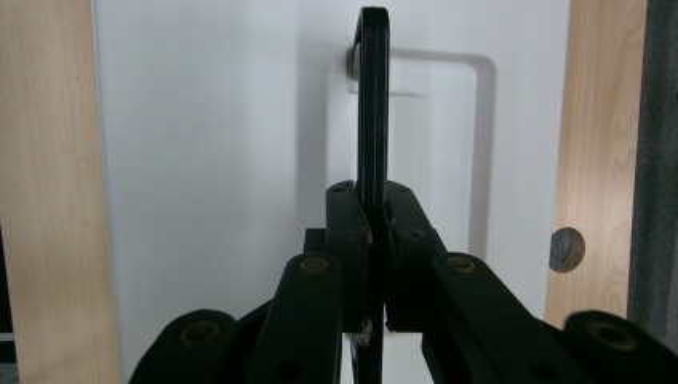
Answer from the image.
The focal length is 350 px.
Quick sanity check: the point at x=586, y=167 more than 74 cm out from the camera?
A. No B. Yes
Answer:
A
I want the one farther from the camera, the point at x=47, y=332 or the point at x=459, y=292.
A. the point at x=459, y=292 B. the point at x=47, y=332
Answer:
B
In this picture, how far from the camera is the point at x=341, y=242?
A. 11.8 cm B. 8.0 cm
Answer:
B
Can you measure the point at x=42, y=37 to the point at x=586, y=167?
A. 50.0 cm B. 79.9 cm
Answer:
A
